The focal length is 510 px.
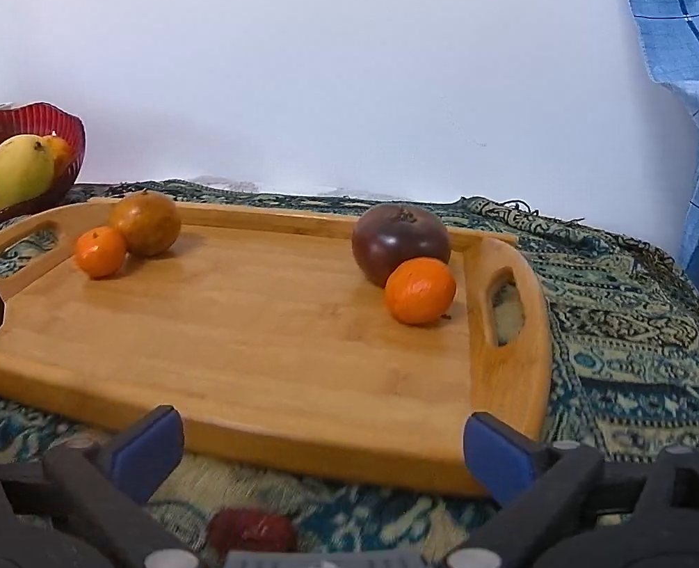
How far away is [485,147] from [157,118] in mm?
435

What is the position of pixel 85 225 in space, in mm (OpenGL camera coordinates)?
(-219, 49, -391)

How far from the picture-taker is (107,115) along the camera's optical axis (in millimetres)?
657

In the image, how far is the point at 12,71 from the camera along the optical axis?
25.18 inches

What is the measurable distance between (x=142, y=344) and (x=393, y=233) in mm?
163

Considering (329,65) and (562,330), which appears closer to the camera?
(562,330)

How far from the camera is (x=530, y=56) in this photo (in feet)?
1.839

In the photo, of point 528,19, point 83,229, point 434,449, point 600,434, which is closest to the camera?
point 434,449

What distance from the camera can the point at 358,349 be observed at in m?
0.271

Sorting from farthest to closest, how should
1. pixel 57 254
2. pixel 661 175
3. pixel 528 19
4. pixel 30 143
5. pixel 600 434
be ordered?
pixel 661 175, pixel 528 19, pixel 30 143, pixel 57 254, pixel 600 434

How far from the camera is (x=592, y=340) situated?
300 millimetres

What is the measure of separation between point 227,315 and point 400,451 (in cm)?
15.2

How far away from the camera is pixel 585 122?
58.3cm

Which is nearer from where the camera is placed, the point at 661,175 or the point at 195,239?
the point at 195,239

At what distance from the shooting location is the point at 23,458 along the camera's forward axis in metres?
0.188

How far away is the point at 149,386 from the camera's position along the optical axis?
9.14 inches

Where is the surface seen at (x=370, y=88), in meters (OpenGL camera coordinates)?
(0.027, 0.240, -0.605)

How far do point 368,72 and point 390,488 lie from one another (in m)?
0.527

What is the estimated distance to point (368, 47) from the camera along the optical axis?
58.5 cm

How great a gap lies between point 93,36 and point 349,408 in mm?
664

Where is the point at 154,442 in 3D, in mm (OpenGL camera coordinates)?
(-43, -35, -105)

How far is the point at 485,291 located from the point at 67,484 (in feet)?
0.922

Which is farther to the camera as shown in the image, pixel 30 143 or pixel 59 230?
pixel 30 143
